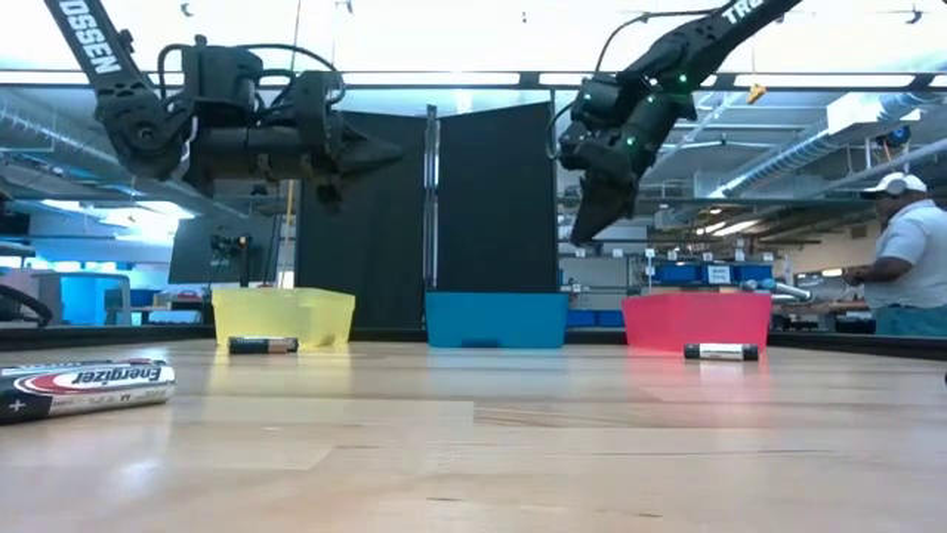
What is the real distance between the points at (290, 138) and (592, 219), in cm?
35.2
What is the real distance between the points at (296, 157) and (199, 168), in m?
0.095
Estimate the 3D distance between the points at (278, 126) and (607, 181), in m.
0.366
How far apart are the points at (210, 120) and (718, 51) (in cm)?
57.0
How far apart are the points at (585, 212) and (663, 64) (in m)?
0.192
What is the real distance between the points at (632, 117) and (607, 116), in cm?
4.0
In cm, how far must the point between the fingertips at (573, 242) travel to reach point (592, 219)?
3.9
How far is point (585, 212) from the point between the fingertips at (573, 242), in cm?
4.1
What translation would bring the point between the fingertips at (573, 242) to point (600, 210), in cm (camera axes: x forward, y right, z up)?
-2.7, 2.7, 3.6
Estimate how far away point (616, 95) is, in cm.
61.1
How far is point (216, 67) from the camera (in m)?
0.483
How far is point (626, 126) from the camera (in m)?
0.590
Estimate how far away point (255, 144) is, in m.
0.484
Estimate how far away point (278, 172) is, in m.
0.501
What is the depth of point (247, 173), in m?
0.498
